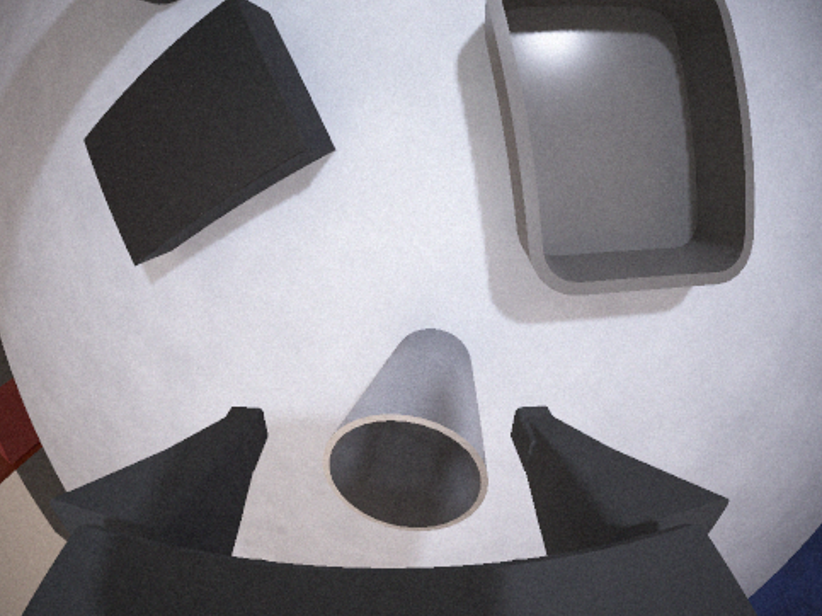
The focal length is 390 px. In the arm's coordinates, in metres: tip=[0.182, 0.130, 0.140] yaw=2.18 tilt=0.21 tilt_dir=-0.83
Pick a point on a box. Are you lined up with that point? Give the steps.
Box: pixel (205, 130)
Where the gripper would land: (437, 280)
Error right in the picture ≈ -0.119 m
Error up in the picture ≈ 0.092 m
Picture right, in the arm's axes = (cos(yaw), sin(yaw)) = (cos(2.18), sin(2.18)) = (-0.572, 0.820)
Picture up, in the arm's axes = (-sin(yaw), cos(yaw)) = (-0.820, -0.572)
Move = error right × picture right + error up × picture up = -0.119 × (-0.572, 0.820) + 0.092 × (-0.820, -0.572) = (-0.007, -0.150) m
Target = tip + move = (0.182, 0.130) + (-0.007, -0.150) = (0.175, -0.020) m
Distance to move = √((-0.007)² + (-0.150)²) = 0.150 m
Lined up (within 0.02 m)? 0.150 ≥ 0.02, so no
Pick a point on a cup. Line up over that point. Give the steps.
Cup: pixel (409, 455)
Where the gripper would land: (437, 280)
Error right in the picture ≈ -0.005 m
Error up in the picture ≈ -0.083 m
Picture right, in the arm's axes = (cos(yaw), sin(yaw)) = (cos(2.18), sin(2.18)) = (-0.572, 0.820)
Picture up, in the arm's axes = (-sin(yaw), cos(yaw)) = (-0.820, -0.572)
Move = error right × picture right + error up × picture up = -0.005 × (-0.572, 0.820) + (-0.083) × (-0.820, -0.572) = (0.071, 0.043) m
Target = tip + move = (0.182, 0.130) + (0.071, 0.043) = (0.253, 0.173) m
Distance to move = √(0.071² + 0.043²) = 0.083 m
Lined up before the move (within 0.02 m)? 0.083 ≥ 0.02, so no
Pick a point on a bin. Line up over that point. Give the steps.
Bin: pixel (622, 123)
Where the gripper would land: (437, 280)
Error right in the picture ≈ 0.099 m
Error up in the picture ≈ 0.098 m
Picture right, in the arm's axes = (cos(yaw), sin(yaw)) = (cos(2.18), sin(2.18)) = (-0.572, 0.820)
Picture up, in the arm's axes = (-sin(yaw), cos(yaw)) = (-0.820, -0.572)
Move = error right × picture right + error up × picture up = 0.099 × (-0.572, 0.820) + 0.098 × (-0.820, -0.572) = (-0.137, 0.025) m
Target = tip + move = (0.182, 0.130) + (-0.137, 0.025) = (0.045, 0.155) m
Distance to move = √((-0.137)² + 0.025²) = 0.139 m
Lined up before the move (within 0.02 m)? 0.139 ≥ 0.02, so no
